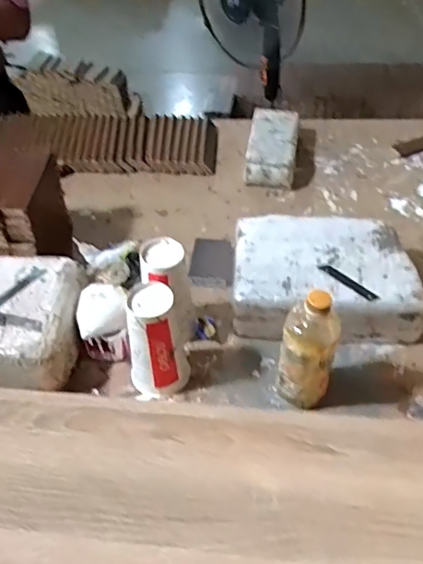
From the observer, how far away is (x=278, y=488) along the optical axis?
41.2cm

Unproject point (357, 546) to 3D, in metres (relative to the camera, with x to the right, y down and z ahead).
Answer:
(0.106, 0.192, 0.379)

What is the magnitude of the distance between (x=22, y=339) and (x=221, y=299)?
0.363m

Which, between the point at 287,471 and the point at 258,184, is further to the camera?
the point at 258,184

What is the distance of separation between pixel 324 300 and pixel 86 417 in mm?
310

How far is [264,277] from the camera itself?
80.0 centimetres

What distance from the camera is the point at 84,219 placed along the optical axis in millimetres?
1095

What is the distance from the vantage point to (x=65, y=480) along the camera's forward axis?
43.1 centimetres

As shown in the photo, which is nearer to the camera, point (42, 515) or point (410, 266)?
point (42, 515)

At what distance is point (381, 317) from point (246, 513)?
462 mm

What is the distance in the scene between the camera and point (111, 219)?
1.094 meters

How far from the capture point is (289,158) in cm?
110.1

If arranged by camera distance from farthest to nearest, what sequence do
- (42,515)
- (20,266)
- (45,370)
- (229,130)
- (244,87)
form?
1. (244,87)
2. (229,130)
3. (20,266)
4. (45,370)
5. (42,515)

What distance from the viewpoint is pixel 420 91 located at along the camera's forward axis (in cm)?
238.7

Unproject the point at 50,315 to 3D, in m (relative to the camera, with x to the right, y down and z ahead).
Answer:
(-0.240, 0.050, 0.782)

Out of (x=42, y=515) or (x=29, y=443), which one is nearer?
(x=42, y=515)

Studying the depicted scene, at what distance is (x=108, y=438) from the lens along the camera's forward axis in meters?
0.455

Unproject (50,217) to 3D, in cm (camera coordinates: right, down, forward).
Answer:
(-30.0, -12.1, 97.5)

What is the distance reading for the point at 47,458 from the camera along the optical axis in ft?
1.463

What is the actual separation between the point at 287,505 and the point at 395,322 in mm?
464

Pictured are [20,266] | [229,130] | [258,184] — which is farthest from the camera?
[229,130]

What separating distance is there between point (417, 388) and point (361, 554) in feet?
1.471

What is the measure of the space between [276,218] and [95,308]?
34.9 cm
